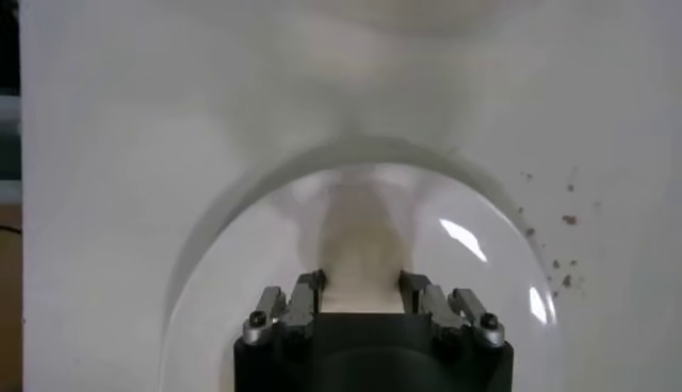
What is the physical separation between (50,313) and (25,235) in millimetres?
59

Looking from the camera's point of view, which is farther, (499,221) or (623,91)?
(623,91)

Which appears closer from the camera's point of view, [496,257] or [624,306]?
[496,257]

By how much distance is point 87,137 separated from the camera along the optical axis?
0.836ft

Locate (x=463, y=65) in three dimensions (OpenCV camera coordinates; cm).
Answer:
(10.2, -11.4, 30.0)

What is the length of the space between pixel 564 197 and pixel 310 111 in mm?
243

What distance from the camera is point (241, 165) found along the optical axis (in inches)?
10.72

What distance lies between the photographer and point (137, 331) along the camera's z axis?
26.3 cm

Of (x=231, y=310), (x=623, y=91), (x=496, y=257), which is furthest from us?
(x=623, y=91)

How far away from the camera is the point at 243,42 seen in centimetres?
27.0

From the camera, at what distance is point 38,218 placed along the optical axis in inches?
9.87

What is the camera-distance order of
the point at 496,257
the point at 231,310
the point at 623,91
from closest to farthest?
the point at 231,310
the point at 496,257
the point at 623,91

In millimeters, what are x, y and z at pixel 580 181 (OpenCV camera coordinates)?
(219, -15, 322)

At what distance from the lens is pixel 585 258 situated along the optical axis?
12.80 inches

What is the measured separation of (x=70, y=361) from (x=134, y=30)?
250mm

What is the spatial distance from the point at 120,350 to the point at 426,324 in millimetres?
237

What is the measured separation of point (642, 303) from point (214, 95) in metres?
0.436

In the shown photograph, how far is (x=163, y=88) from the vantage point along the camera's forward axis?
0.860 ft

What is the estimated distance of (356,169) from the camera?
26.0cm

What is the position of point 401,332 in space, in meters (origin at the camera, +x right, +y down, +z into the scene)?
(0.025, 0.059, 0.152)

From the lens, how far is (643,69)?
0.330m

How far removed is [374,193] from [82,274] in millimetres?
226

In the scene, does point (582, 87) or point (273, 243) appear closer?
point (273, 243)
